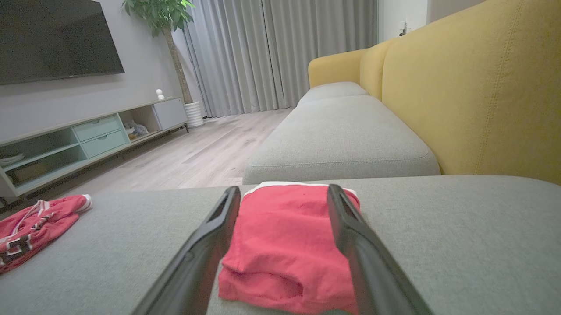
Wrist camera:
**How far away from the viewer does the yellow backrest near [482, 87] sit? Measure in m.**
0.43

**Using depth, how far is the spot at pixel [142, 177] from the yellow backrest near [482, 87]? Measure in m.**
2.01

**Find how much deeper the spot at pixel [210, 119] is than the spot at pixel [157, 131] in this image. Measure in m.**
1.23

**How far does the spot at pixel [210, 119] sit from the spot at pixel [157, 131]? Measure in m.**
1.34

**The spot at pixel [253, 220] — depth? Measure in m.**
0.25

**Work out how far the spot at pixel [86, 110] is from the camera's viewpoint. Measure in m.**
2.11

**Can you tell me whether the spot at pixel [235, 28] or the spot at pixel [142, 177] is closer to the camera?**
spot at pixel [142, 177]

